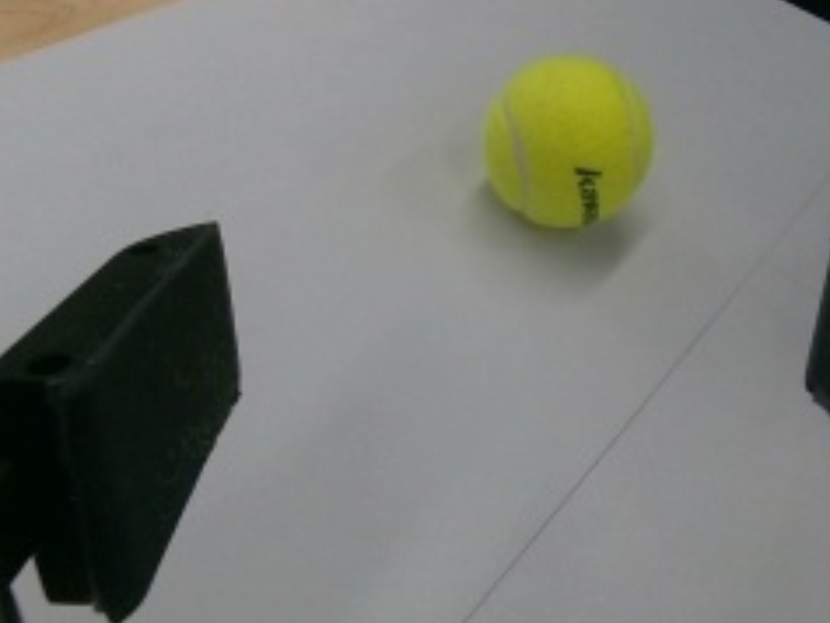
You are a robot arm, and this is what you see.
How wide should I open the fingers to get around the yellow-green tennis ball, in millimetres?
62 mm.
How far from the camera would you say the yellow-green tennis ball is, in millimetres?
274 mm.
